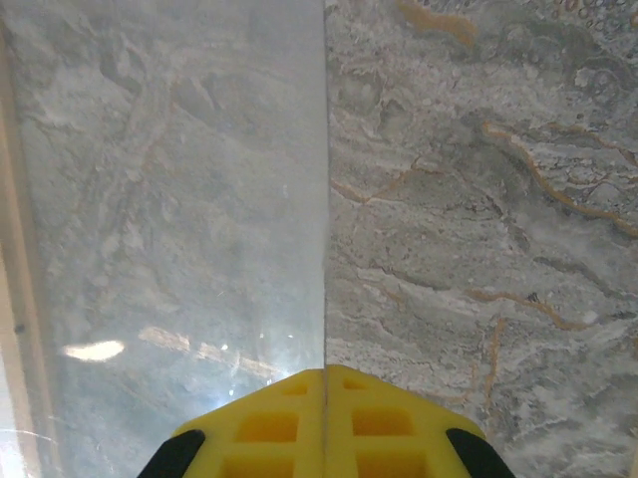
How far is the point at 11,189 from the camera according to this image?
0.213 meters

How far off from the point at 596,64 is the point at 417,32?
0.199 feet

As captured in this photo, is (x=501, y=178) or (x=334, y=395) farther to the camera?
(x=501, y=178)

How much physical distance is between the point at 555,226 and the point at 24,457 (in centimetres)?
34.8

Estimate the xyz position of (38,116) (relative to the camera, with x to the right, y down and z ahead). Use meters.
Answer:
(-0.144, -0.063, 0.196)

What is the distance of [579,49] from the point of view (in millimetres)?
129

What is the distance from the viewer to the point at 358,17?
145 millimetres

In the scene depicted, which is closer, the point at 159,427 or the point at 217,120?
the point at 217,120

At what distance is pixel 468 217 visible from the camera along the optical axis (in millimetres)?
150

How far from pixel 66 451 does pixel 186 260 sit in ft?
0.562

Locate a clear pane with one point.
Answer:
(180, 199)

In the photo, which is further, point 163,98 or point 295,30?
point 163,98

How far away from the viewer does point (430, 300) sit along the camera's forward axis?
16.1 cm

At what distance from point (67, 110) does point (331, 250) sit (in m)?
0.149

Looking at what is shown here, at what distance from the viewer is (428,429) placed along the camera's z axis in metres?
0.063

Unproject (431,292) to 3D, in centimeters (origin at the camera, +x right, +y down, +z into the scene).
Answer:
(4.6, 2.2, 16.1)

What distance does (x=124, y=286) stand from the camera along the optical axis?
0.206 metres

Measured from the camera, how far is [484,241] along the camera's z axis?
15.0 cm
